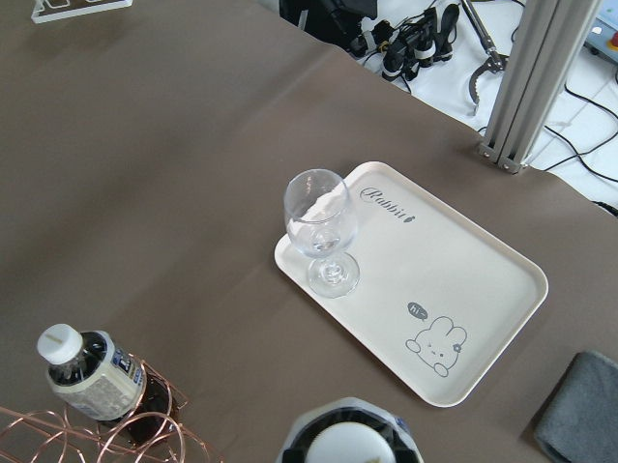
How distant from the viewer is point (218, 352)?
577 mm

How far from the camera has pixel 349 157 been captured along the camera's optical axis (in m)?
0.693

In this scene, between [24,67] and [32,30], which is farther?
[32,30]

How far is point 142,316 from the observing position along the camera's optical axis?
0.616m

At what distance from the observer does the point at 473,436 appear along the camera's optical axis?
49.1cm

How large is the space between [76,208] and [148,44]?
38.1 centimetres

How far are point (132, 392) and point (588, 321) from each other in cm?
51.7

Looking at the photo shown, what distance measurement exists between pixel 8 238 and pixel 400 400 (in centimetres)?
64.6

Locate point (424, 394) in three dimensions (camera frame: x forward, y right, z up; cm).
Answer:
(51.6, 13.3, -18.8)

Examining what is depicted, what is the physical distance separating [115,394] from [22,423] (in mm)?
253

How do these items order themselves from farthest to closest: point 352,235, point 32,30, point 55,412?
point 32,30 → point 55,412 → point 352,235

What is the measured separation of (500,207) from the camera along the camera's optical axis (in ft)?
2.020

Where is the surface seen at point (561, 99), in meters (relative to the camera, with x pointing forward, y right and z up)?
(0.812, 0.461, 0.242)

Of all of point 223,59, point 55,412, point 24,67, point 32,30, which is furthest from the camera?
point 32,30

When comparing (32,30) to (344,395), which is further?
(32,30)

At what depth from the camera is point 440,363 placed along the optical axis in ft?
1.741

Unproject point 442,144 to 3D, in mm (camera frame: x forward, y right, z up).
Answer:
(678, 203, 132)

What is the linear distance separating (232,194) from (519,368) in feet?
1.497

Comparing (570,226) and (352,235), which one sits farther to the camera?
(570,226)

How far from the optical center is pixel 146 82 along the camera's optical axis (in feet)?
2.759

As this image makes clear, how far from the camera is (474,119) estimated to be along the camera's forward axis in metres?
0.820

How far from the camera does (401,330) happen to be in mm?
556

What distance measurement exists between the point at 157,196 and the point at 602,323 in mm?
637
